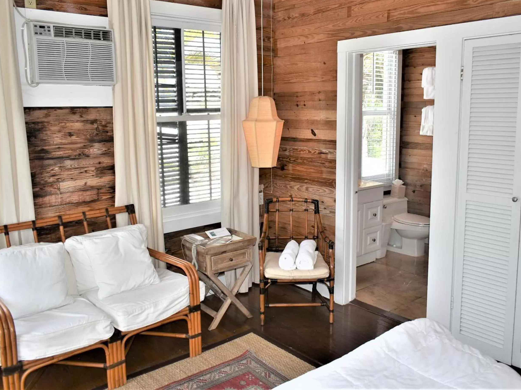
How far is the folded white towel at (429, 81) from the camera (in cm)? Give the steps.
Endpoints: (428, 67), (427, 99)
Real span ≈ 30.8 cm
Span in the image = √((428 - 427)² + (99 - 67)²) = 32 px
Focal length ≈ 480 px
Distance = focal length · real span / span in the image = 480 · 30.8 / 32 = 462.0 cm
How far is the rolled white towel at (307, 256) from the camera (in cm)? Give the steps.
Endpoints: (310, 239), (304, 270)
Real span ≈ 22.9 cm
Span in the image = √((310 - 304)² + (270 - 239)²) = 32 px
Distance = focal length · real span / span in the image = 480 · 22.9 / 32 = 343.5 cm
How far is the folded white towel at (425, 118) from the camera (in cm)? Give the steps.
Endpoints: (427, 105), (426, 135)
Real span ≈ 30.9 cm
Span in the image = √((427 - 426)² + (135 - 105)²) = 30 px
Distance = focal length · real span / span in the image = 480 · 30.9 / 30 = 494.4 cm
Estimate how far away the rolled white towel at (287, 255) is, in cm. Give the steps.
Endpoints: (291, 239), (287, 270)
Real span ≈ 22.7 cm
Span in the image = √((291 - 287)² + (270 - 239)²) = 31 px
Distance = focal length · real span / span in the image = 480 · 22.7 / 31 = 351.5 cm
